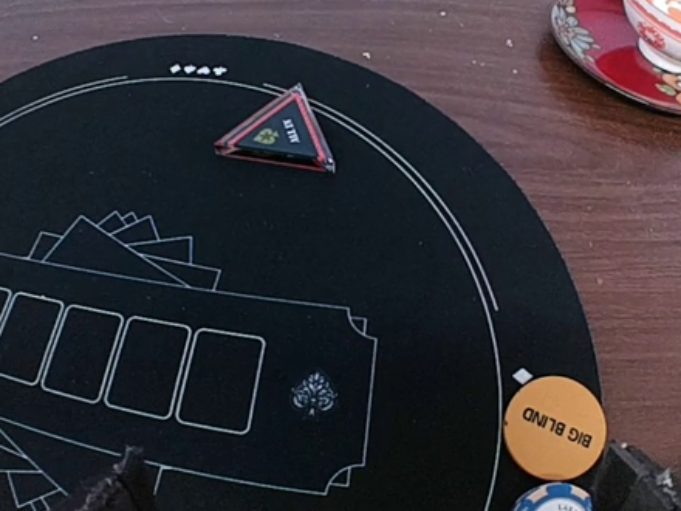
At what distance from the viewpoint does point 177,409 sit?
21.8cm

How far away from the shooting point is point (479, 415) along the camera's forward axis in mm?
218

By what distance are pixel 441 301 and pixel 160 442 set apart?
0.473ft

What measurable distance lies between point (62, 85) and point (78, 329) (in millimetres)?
194

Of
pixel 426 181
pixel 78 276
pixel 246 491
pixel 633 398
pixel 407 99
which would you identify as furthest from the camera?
pixel 407 99

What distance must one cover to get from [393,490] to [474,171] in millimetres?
177

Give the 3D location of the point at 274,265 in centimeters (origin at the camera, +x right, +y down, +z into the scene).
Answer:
(-3.2, 0.5, 25.7)

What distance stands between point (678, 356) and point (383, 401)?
0.16 metres

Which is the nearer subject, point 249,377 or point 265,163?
point 249,377

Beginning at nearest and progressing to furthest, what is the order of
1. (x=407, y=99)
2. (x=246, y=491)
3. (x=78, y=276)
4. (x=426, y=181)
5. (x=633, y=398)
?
(x=246, y=491) < (x=633, y=398) < (x=78, y=276) < (x=426, y=181) < (x=407, y=99)

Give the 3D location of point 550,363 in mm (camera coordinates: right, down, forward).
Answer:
(97, 52, 229)

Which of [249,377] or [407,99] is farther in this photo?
[407,99]

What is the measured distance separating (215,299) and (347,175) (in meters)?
0.10

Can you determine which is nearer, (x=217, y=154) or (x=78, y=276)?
(x=78, y=276)

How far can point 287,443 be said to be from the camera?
0.697ft

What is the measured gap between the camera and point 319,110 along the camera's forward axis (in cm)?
31.3

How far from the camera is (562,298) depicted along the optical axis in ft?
0.81

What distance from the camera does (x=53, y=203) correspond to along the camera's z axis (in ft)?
0.90

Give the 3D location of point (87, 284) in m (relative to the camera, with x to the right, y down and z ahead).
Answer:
(-0.129, 0.017, 0.248)

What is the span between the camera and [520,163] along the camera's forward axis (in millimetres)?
296

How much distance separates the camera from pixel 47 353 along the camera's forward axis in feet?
0.75

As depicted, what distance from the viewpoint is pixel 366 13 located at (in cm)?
37.6

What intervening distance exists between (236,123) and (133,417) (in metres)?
0.18
